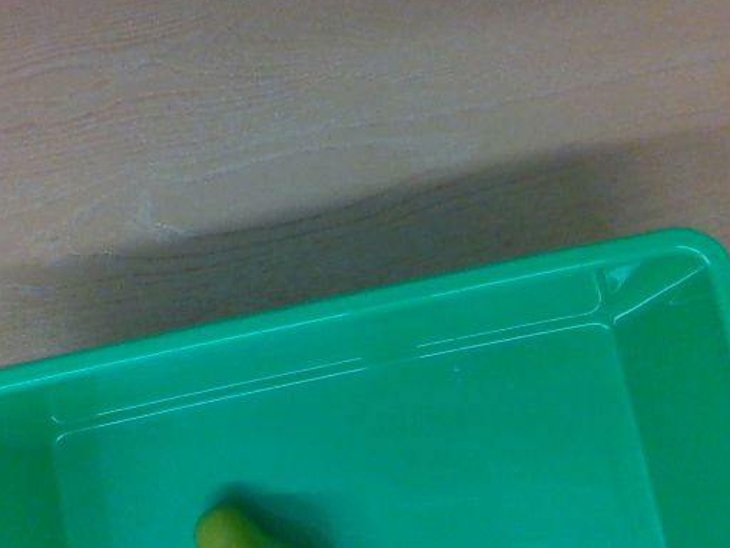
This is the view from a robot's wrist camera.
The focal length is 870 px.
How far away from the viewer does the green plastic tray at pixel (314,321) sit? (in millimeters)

398 mm

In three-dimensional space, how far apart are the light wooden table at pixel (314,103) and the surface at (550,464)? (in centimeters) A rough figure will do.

26 cm

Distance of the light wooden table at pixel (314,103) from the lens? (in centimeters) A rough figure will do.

55 cm

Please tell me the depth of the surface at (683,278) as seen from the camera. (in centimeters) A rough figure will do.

41 cm

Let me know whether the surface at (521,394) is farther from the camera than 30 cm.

yes

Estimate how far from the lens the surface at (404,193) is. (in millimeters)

538 mm

